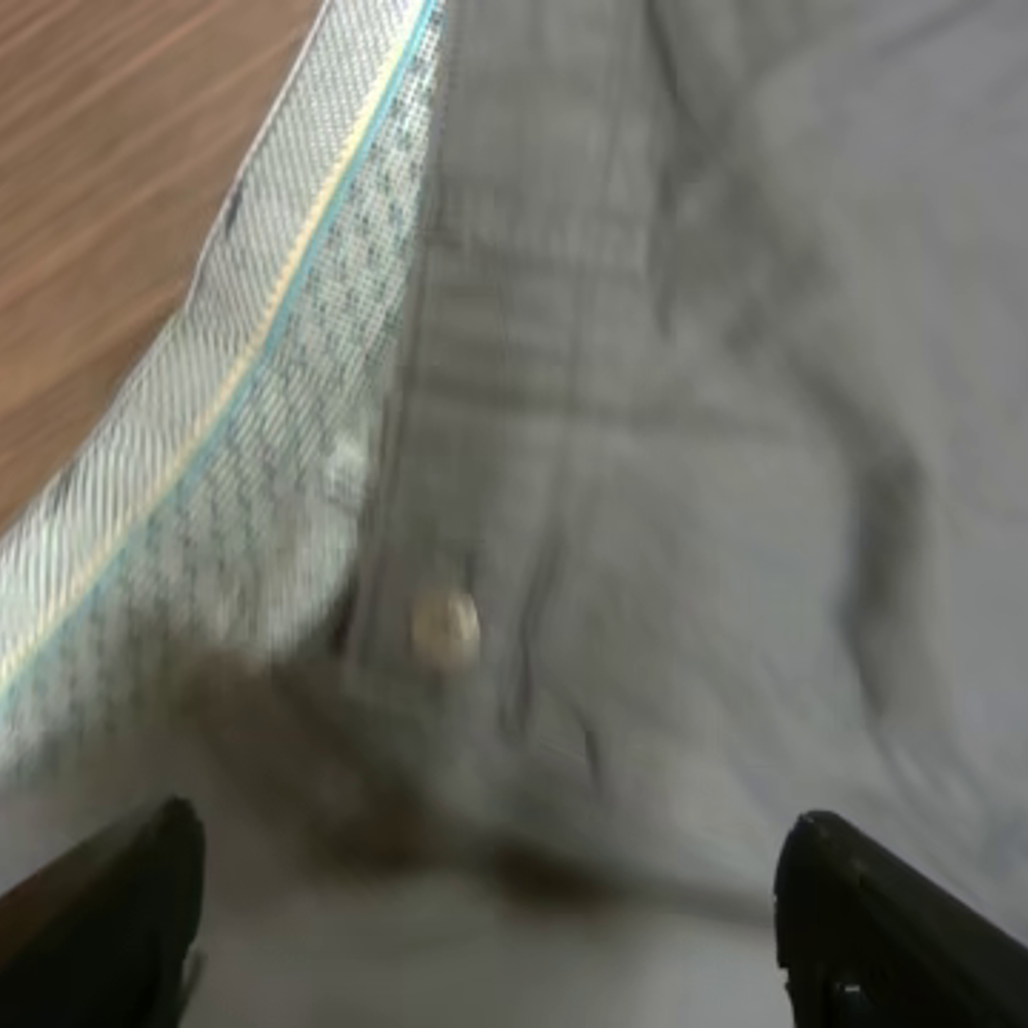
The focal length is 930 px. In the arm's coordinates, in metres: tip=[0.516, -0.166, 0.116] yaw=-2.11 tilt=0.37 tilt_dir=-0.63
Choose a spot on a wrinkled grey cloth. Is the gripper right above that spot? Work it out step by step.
Wrinkled grey cloth: at (898, 458)
Going straight down, the gripper lands at: (476, 616)
Error right in the image ≈ 0.096 m
Error up in the image ≈ 0.036 m
Image right, in the arm's axes = (cos(yaw), sin(yaw)) = (cos(-2.11), sin(-2.11)) = (-0.513, -0.858)
Image up, in the arm's axes = (-sin(yaw), cos(yaw)) = (0.858, -0.513)
Move = error right * image right + error up * image up = 0.096 * (-0.513, -0.858) + 0.036 * (0.858, -0.513) = (-0.018, -0.101) m
Goal = tip + move = (0.516, -0.166) + (-0.018, -0.101) = (0.498, -0.267) m
Length of the move = sqrt((-0.018)^2 + (-0.101)^2) = 0.103 m
Lined up (within 0.02 m)? 0.103 >= 0.02, so no
